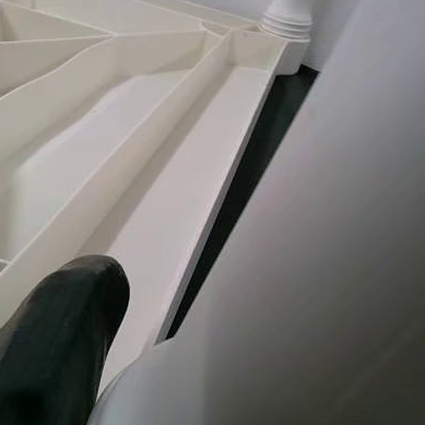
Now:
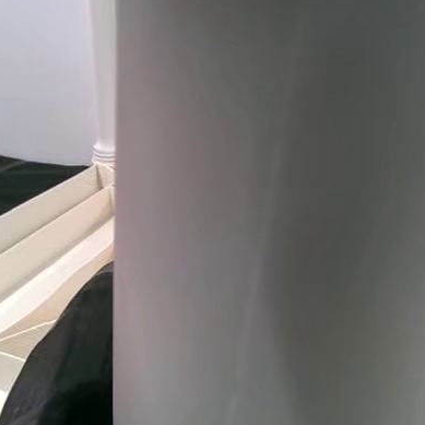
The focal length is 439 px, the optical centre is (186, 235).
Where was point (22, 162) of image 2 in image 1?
out of view
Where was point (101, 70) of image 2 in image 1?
out of view
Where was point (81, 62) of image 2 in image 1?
out of view
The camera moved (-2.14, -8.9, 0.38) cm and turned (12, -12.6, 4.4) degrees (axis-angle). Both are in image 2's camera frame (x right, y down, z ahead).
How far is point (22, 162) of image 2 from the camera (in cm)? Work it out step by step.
Match in image 1: out of view, so can't triangulate
Estimated depth ≈ 67.5 cm
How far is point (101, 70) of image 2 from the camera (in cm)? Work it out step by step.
Match in image 1: out of view, so can't triangulate
Estimated depth ≈ 50.0 cm
